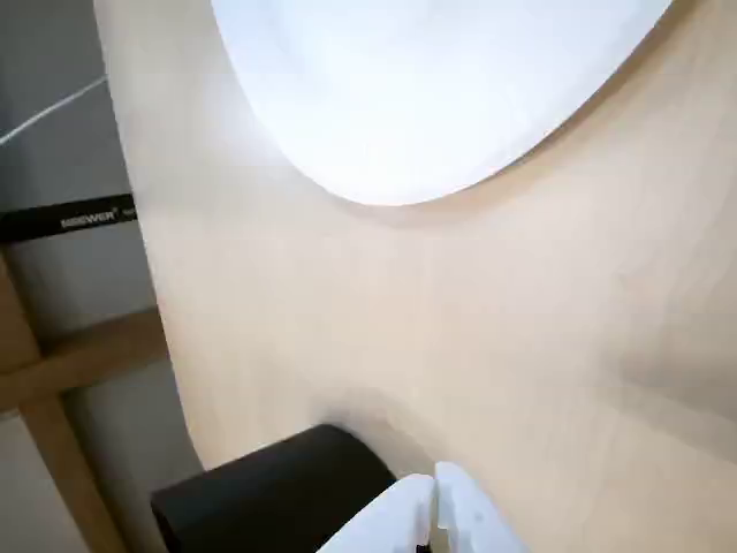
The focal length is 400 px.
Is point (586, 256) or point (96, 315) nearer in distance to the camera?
point (586, 256)

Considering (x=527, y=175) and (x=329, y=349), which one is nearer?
(x=527, y=175)

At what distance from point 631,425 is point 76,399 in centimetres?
75.9

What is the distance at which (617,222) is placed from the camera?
87 millimetres

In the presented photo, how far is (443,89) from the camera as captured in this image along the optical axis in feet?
0.351

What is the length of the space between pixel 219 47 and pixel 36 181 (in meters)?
0.526

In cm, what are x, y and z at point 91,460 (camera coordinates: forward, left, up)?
(70.5, 43.0, -27.7)

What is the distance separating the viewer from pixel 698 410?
85 millimetres

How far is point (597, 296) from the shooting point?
9.4 cm

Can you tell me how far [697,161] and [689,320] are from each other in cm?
3.2

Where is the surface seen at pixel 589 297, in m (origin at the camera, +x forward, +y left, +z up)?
(0.095, -0.060, 0.001)

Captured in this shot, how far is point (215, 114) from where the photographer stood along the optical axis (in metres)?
0.202

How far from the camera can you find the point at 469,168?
0.101 metres

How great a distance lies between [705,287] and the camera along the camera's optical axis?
79 millimetres

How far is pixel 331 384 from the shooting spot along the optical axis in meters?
0.189

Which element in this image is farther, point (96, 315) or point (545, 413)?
point (96, 315)

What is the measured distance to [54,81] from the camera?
534 mm

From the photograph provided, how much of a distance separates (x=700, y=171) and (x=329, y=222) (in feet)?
0.365

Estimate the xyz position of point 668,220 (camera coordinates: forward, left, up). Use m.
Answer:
(0.080, -0.067, 0.017)

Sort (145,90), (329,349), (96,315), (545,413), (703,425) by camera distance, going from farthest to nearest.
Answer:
1. (96,315)
2. (145,90)
3. (329,349)
4. (545,413)
5. (703,425)

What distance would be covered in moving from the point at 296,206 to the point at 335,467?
0.114 metres

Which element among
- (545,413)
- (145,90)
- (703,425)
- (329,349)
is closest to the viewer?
(703,425)

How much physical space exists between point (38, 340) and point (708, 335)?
763 millimetres
